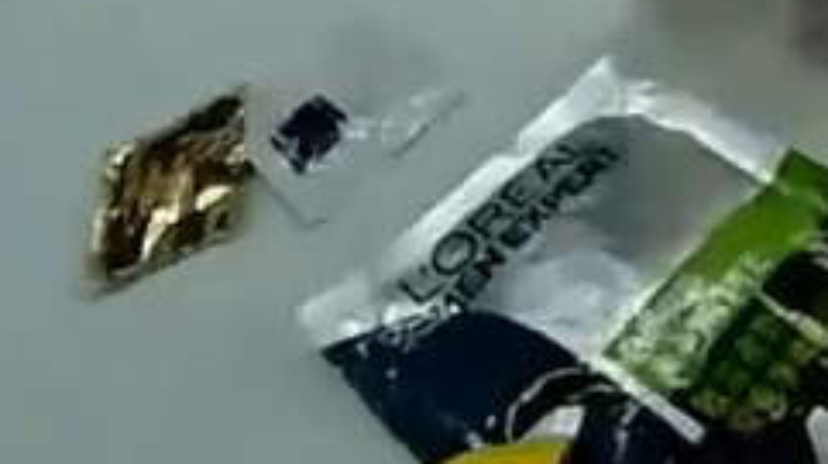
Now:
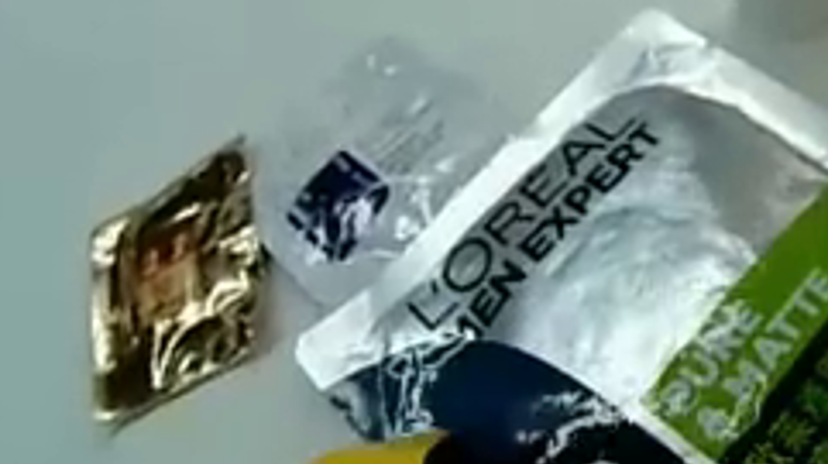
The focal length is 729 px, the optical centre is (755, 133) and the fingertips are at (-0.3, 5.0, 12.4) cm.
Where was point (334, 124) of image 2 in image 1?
[313, 74]
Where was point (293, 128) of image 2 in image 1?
[283, 79]
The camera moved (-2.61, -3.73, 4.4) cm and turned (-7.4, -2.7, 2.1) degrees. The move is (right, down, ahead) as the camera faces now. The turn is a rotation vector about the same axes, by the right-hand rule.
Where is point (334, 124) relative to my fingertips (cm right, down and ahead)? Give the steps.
Match in image 1: (313, 74)
Lens distortion: significant, but it mostly cancels in the depth
Corrected for the turn = (313, 74) rotated by (7.4, 2.7, -2.1) degrees = (348, -4)
Disparity in y = -4 - 124 = -128 px
Pixels from centre = -4 - 133 = -137 px
Depth = (focal length * move down - pixels from centre * move ahead) / disparity = (729 * (-3.73) - (-137) * 4.4) / (-128) = (-2719.17 - (-602.8)) / (-128) = -2116.37 / (-128) = 16.5 cm
Right of the camera: about -10.8 cm
Down from the camera: about -0.2 cm
Offset = (right, down, depth) - fingertips = (-10.8, -0.2, 16.5) - (-0.3, 5.0, 12.4) = (-10.5, -5.2, 4.1) cm
Would the fingertips close on that exact spot? no
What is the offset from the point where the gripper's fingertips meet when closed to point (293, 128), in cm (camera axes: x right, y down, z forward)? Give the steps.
Match in image 1: (283, 79)
Lens distortion: significant, but it mostly cancels in the depth
Corrected for the turn = (283, 79) rotated by (7.4, 2.7, -2.1) degrees = (320, 3)
Disparity in y = 3 - 128 = -125 px
Pixels from centre = 3 - 133 = -130 px
Depth = (focal length * move down - pixels from centre * move ahead) / disparity = (729 * (-3.73) - (-130) * 4.4) / (-125) = (-2719.17 - (-572)) / (-125) = -2147.17 / (-125) = 17.2 cm
Right of the camera: about -12.8 cm
Down from the camera: about -0.1 cm
Offset = (right, down, depth) - fingertips = (-12.8, -0.1, 17.2) - (-0.3, 5.0, 12.4) = (-12.5, -5.1, 4.8) cm
Would the fingertips close on that exact spot? no
